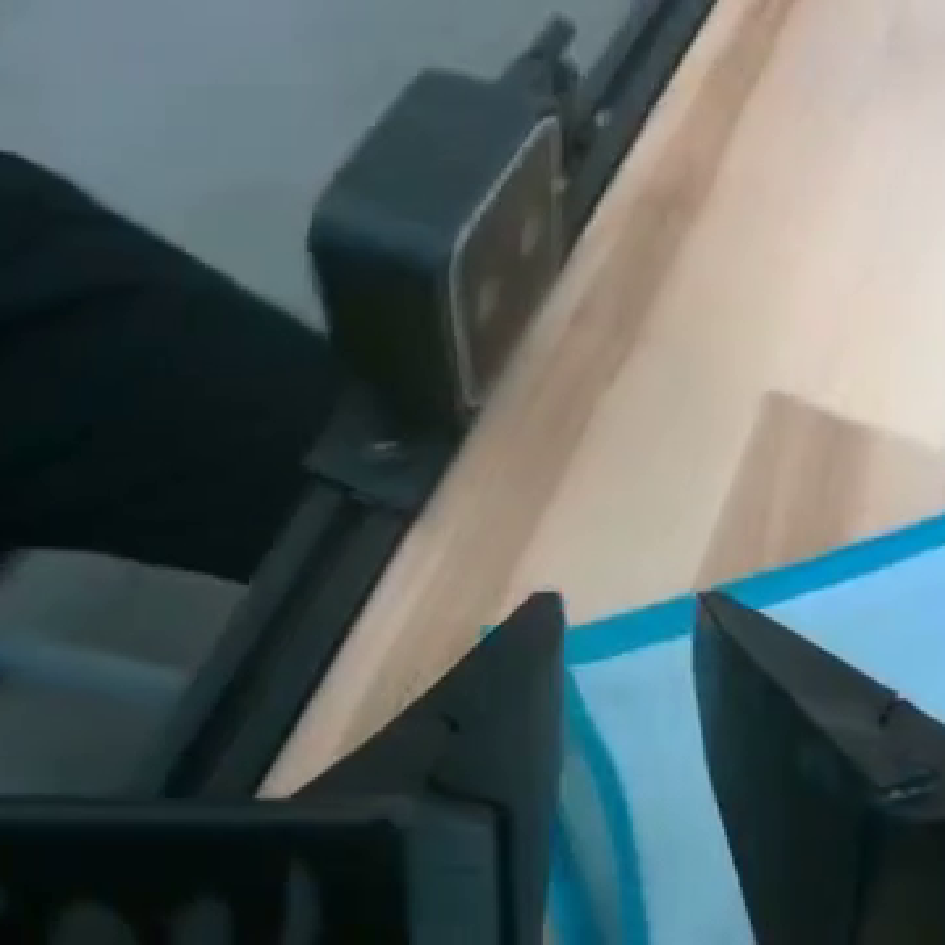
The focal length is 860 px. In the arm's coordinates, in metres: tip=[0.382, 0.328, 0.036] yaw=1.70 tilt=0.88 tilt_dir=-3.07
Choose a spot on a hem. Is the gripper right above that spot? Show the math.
Hem: at (610, 788)
Spot straight below the gripper: (587, 716)
Offset right in the image ≈ 0.003 m
Offset up in the image ≈ -0.013 m
Image right, in the arm's axes = (cos(yaw), sin(yaw)) = (cos(1.70), sin(1.70)) = (-0.129, 0.992)
Image up, in the arm's axes = (-sin(yaw), cos(yaw)) = (-0.992, -0.129)
Move = offset right × image right + offset up × image up = 0.003 × (-0.129, 0.992) + (-0.013) × (-0.992, -0.129) = (0.013, 0.005) m
Target = tip + move = (0.382, 0.328) + (0.013, 0.005) = (0.395, 0.333) m
Length of the move = √(0.013² + 0.005²) = 0.014 m
Lined up (within 0.02 m)? 0.014 < 0.02, so yes
